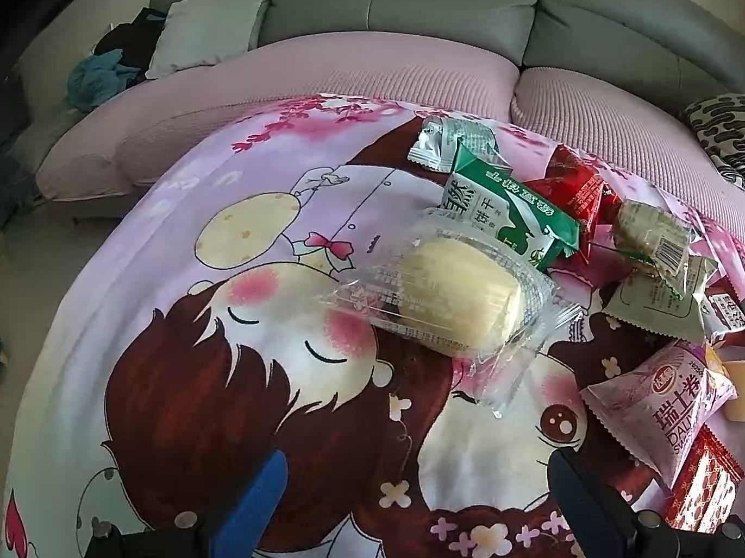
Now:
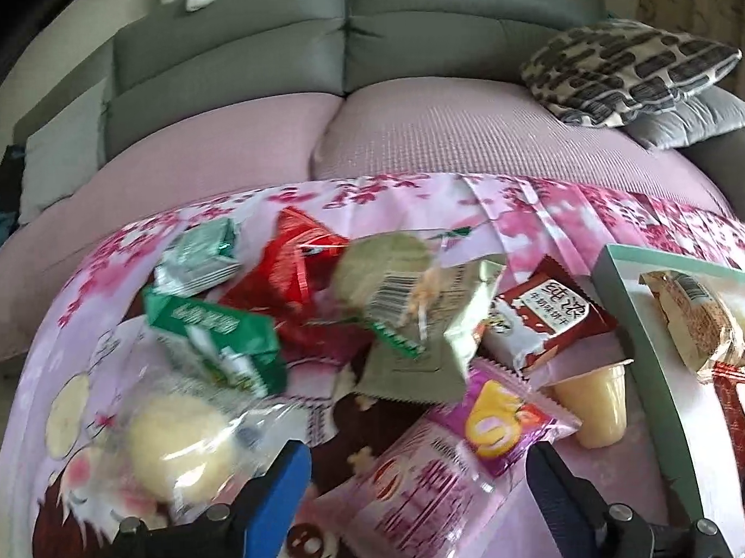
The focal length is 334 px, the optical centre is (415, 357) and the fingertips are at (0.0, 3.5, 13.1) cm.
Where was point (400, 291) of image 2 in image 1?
[674, 251]
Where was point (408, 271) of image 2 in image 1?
[674, 240]
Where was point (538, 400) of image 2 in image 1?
[723, 368]
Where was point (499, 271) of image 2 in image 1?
[712, 271]
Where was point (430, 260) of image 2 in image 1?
[687, 241]
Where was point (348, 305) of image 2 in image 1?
[635, 243]
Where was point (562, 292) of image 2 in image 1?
[733, 305]
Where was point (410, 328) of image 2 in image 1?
[676, 280]
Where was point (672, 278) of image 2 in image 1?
out of view
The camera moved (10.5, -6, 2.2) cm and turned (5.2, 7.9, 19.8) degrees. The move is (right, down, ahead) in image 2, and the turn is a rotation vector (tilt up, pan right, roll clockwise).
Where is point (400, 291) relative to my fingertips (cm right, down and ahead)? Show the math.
Match in image 1: (674, 251)
Lens distortion: too large to triangulate
Estimated depth: about 14.0 cm
Right of the camera = (x - centre x) * depth / focal length = (400 - 415) * 14.0 / 334 = -0.6 cm
Down from the camera = (y - centre y) * depth / focal length = (291 - 357) * 14.0 / 334 = -2.8 cm
From the fingertips = (right, down, depth) - fingertips = (-0.6, -2.8, 14.0) - (0.0, 3.5, 13.1) = (-0.6, -6.3, 0.9) cm
Is that point where the fingertips would close? no
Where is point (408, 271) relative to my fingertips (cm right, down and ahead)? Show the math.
Match in image 1: (674, 240)
Lens distortion: too large to triangulate
Estimated depth: about 14.5 cm
Right of the camera: about -0.3 cm
Down from the camera: about -3.9 cm
From the fingertips = (right, down, depth) - fingertips = (-0.3, -3.9, 14.5) - (0.0, 3.5, 13.1) = (-0.3, -7.4, 1.4) cm
Is that point where the fingertips would close? no
